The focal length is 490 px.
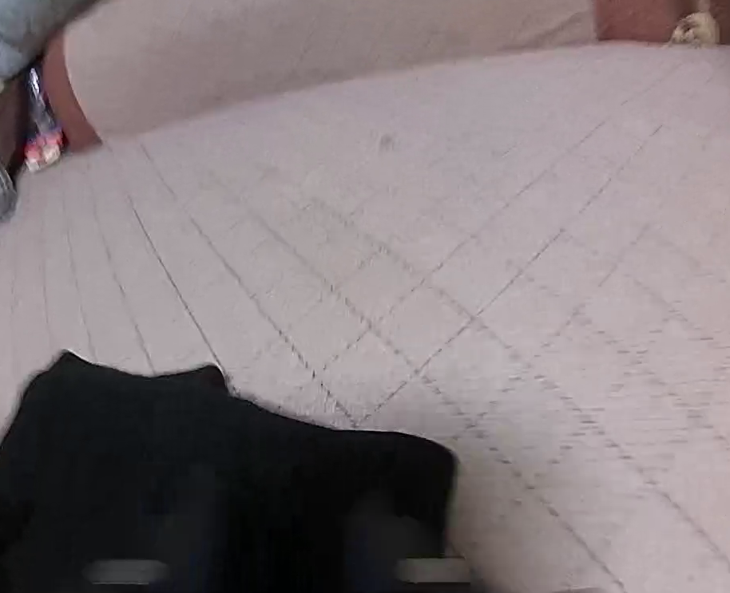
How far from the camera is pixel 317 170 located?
1.093 ft

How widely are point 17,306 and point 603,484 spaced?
0.43 metres

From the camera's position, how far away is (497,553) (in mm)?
143

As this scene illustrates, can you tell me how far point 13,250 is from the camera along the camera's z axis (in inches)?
16.69

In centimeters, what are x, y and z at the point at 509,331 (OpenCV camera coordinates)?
(6.2, 1.4, 20.4)

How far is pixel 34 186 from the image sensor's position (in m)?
0.56

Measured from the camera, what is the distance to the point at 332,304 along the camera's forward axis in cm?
24.2

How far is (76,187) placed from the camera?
18.94 inches

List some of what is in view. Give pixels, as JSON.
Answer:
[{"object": "pants", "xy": [233, 490]}]

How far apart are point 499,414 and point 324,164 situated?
0.724 ft

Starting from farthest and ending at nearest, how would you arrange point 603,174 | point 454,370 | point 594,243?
point 603,174, point 594,243, point 454,370

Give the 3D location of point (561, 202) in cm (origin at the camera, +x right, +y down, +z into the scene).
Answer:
(10.6, -5.2, 24.8)

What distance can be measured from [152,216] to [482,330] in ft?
0.90

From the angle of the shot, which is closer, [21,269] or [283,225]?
[283,225]

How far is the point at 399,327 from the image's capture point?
221 millimetres

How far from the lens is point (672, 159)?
0.25 metres

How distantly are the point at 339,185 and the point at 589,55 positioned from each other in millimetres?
269

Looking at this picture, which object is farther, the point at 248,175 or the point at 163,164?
the point at 163,164
